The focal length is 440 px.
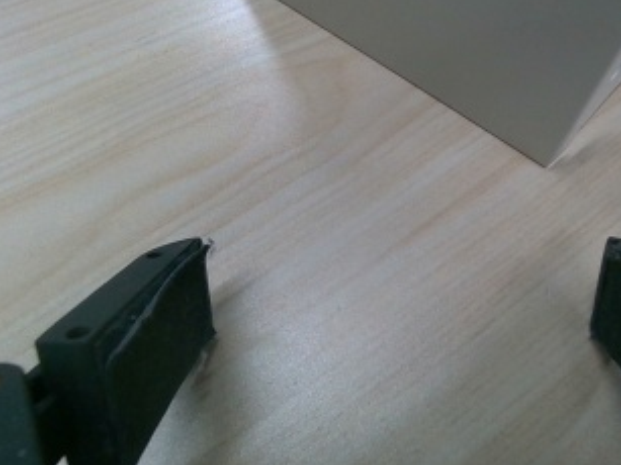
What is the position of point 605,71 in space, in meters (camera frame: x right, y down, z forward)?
(0.062, -0.034, 0.085)

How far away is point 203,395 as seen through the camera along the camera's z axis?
0.098m

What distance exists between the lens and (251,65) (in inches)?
5.65

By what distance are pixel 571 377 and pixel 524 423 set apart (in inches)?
0.60

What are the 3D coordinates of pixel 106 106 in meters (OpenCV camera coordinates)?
(-0.061, -0.039, 0.140)

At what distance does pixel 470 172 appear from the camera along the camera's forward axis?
0.118 metres

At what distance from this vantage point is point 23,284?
114 millimetres

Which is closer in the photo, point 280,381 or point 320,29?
point 280,381

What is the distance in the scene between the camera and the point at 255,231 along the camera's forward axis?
115 millimetres

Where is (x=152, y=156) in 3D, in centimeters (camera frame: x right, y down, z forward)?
(-4.4, -2.2, 12.9)

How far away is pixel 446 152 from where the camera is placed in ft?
0.398

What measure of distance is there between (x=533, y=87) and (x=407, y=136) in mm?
36

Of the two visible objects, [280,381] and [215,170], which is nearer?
[280,381]

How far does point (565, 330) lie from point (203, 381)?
0.272 ft

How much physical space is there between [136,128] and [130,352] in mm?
89

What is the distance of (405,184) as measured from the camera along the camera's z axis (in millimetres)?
118

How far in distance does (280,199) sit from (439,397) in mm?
63

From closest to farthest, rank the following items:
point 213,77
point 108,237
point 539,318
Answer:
point 539,318
point 108,237
point 213,77

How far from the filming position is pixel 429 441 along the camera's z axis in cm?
8.9

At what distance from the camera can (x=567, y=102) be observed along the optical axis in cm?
9.7

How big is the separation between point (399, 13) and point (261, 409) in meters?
0.107

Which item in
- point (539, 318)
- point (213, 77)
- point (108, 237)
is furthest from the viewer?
point (213, 77)

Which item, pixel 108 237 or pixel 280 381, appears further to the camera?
pixel 108 237
